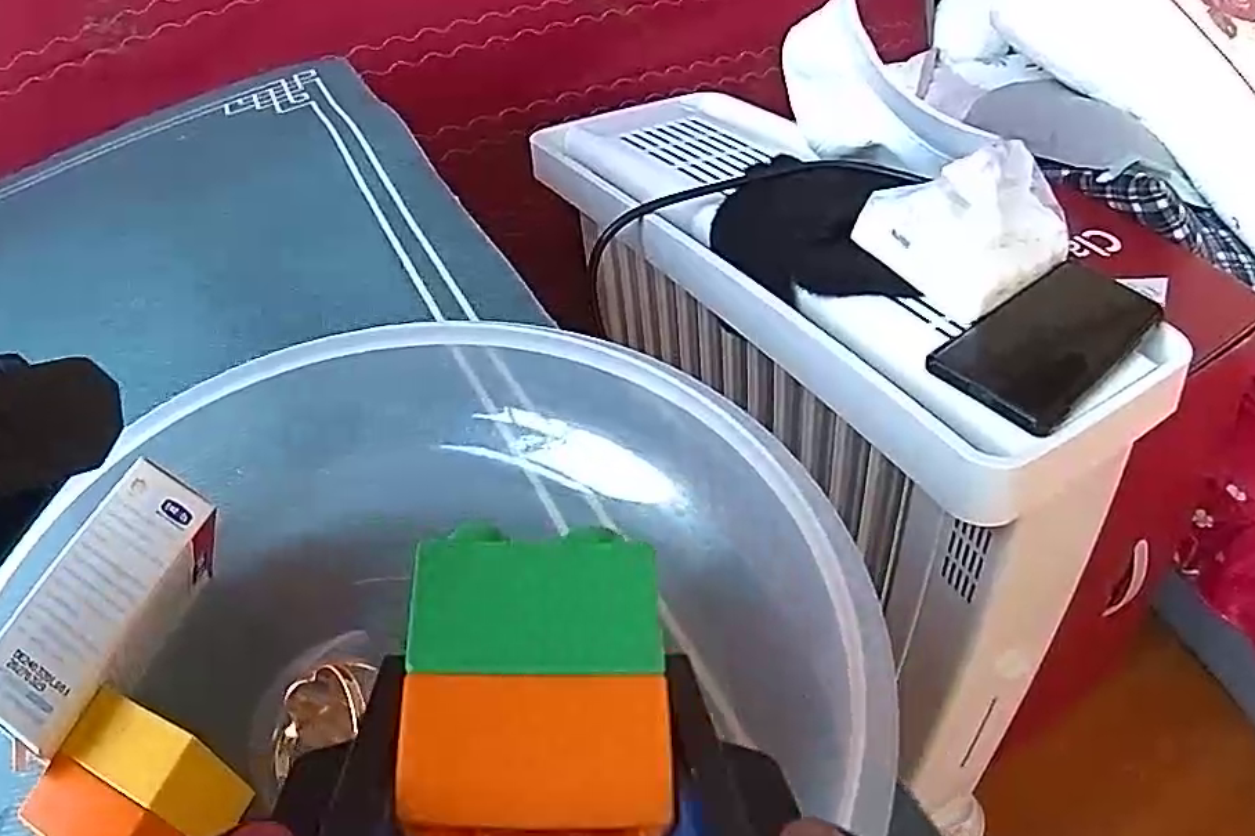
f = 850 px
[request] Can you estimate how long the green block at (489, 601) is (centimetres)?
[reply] 3.1 centimetres
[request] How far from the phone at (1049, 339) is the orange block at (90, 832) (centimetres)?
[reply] 46.2 centimetres
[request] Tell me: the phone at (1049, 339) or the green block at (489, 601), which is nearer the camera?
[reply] The green block
